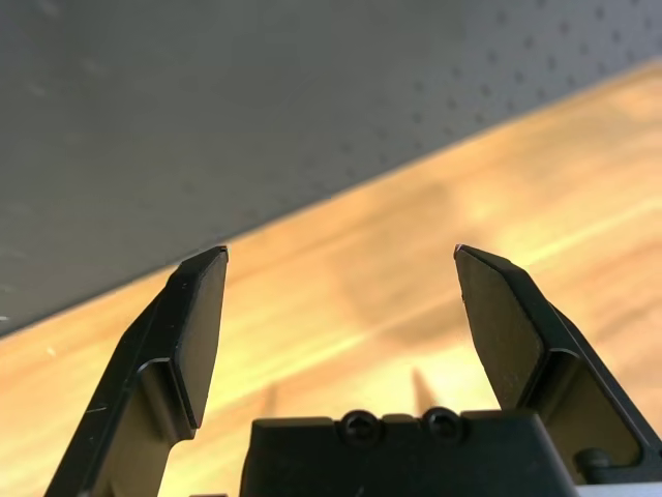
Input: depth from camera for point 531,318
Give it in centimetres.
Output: 9 cm.
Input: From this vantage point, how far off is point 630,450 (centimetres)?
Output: 7 cm.
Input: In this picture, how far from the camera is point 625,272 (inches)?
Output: 9 in.
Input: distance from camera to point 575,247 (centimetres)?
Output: 24 cm.
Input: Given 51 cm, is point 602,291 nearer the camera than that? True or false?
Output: True.
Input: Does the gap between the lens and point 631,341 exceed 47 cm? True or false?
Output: False.
